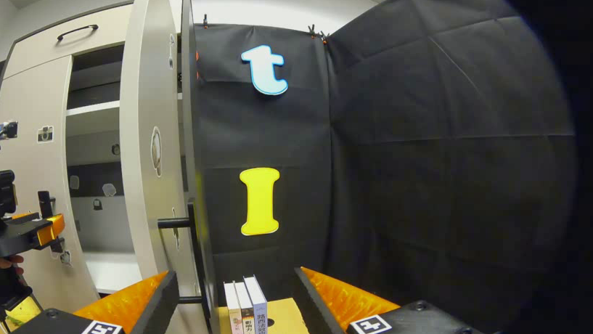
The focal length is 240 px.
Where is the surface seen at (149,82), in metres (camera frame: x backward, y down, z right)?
(-0.065, -0.035, -0.050)

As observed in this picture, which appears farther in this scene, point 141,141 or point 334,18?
point 334,18

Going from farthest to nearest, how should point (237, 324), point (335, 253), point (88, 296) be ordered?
point (335, 253) → point (237, 324) → point (88, 296)

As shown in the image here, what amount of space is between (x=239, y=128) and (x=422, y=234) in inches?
12.91

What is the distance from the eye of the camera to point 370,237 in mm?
334

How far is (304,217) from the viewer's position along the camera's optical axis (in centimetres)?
40.6

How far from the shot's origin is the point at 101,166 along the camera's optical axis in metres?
0.217

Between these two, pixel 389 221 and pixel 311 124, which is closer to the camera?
pixel 389 221

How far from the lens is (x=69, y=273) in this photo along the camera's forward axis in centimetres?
11.0

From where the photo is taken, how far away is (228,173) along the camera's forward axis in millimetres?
359

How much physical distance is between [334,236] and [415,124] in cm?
25.6

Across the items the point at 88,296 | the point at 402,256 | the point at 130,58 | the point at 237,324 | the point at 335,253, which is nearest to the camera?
the point at 130,58

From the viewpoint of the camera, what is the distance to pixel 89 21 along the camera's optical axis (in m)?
0.110

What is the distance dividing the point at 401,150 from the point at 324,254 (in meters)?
0.258

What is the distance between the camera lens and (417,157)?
27.0 cm

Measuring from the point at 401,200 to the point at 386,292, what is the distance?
157 millimetres

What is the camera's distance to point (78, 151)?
20.1 centimetres

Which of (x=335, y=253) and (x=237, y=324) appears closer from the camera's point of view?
(x=237, y=324)

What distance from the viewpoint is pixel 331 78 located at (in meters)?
0.444

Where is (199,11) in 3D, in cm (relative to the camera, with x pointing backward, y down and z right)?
(-37.4, -39.6, -18.0)

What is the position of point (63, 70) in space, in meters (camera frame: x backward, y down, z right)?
(-0.106, -0.100, -0.189)

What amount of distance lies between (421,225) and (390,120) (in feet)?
0.534

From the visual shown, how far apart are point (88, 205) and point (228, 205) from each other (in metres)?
0.216
